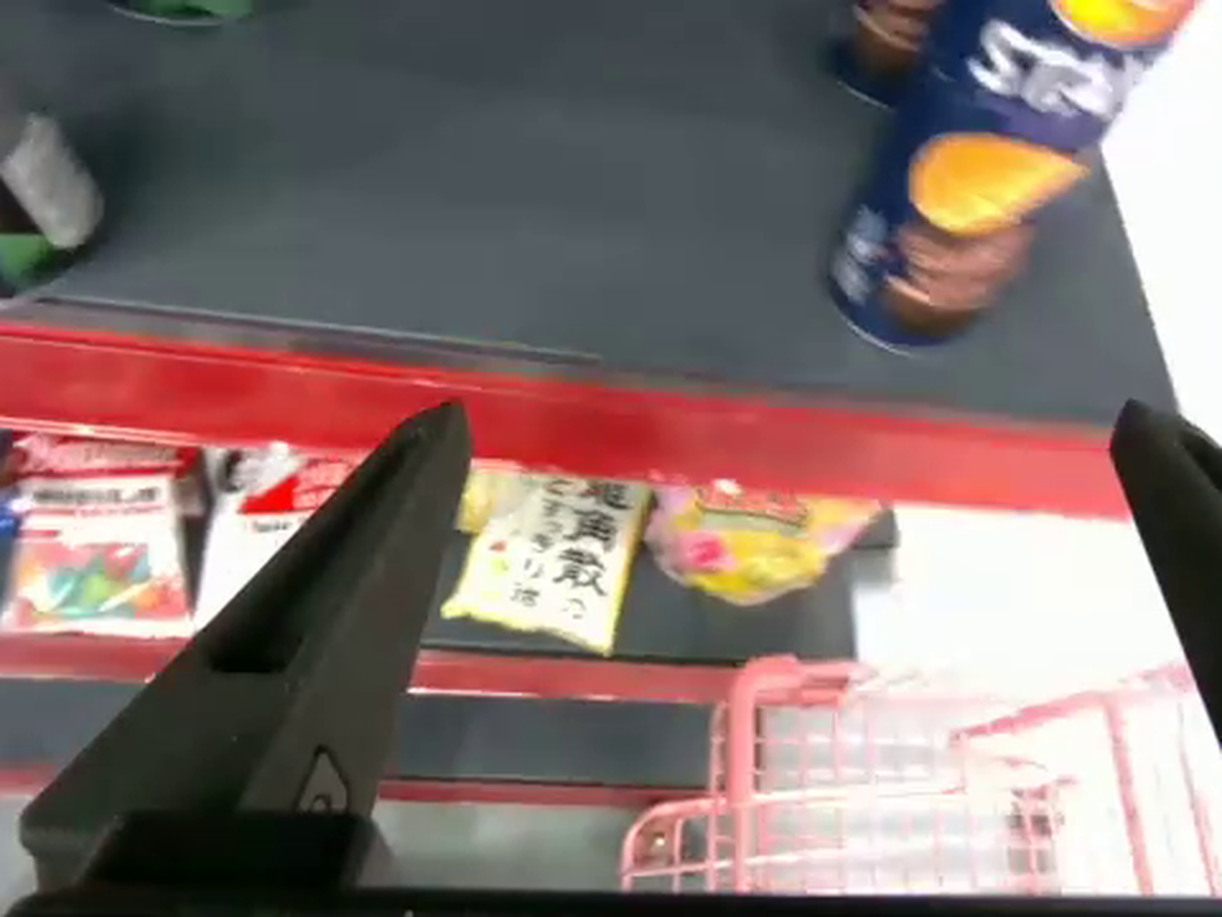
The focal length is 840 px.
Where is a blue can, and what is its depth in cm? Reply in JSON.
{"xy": [1034, 64], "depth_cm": 22.0}
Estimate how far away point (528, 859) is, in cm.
102.3
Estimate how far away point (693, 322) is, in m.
0.312
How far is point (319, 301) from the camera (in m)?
0.287
